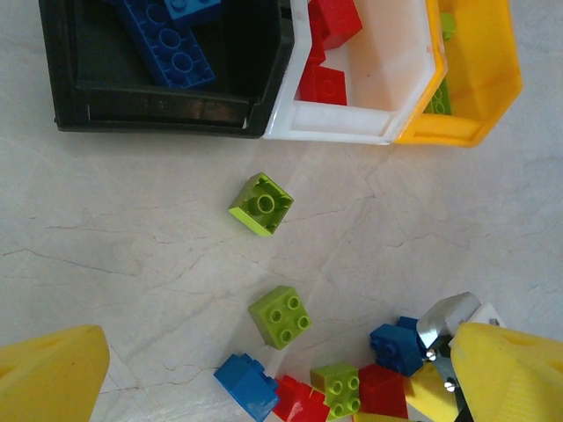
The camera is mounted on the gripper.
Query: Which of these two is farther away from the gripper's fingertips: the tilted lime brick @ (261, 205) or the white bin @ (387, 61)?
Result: The white bin.
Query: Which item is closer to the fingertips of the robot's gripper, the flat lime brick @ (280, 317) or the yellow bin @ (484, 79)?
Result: The flat lime brick.
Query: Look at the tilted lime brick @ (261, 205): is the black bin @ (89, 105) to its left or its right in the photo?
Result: Left.
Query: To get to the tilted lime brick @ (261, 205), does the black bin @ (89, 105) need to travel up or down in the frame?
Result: Down.
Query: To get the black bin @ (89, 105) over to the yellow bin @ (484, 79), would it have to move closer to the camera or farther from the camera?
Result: Farther.
